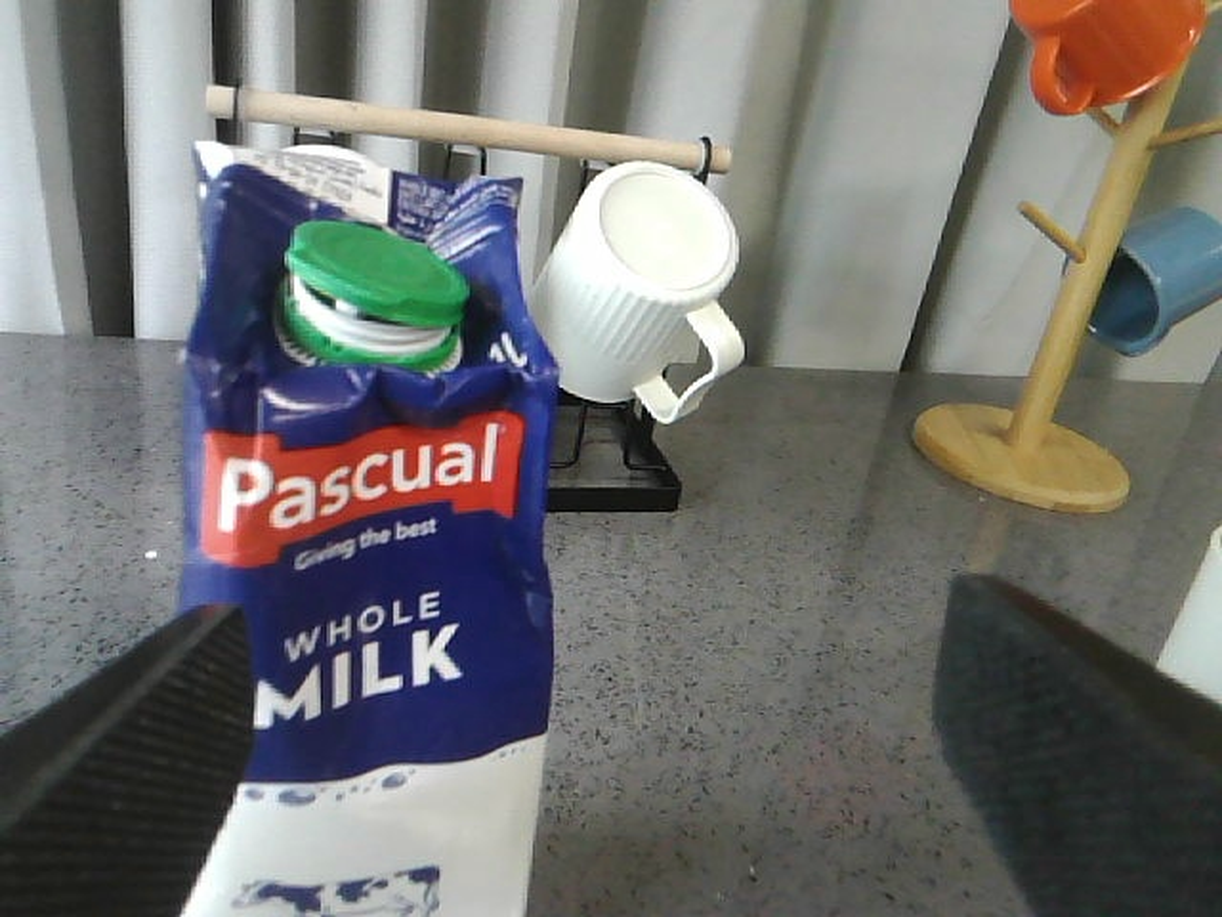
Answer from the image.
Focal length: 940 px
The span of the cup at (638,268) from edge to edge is 4 inches.
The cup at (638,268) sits 16 inches from the camera.
